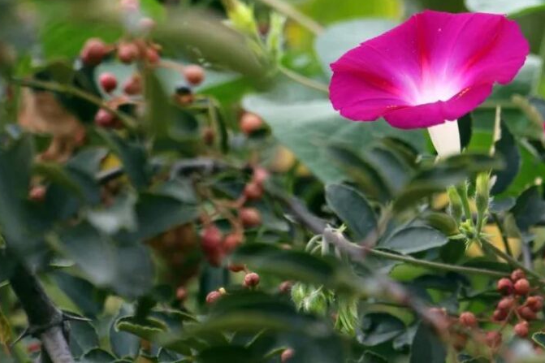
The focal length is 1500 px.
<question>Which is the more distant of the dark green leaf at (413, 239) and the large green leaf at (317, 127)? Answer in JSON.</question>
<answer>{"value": "large green leaf"}</answer>
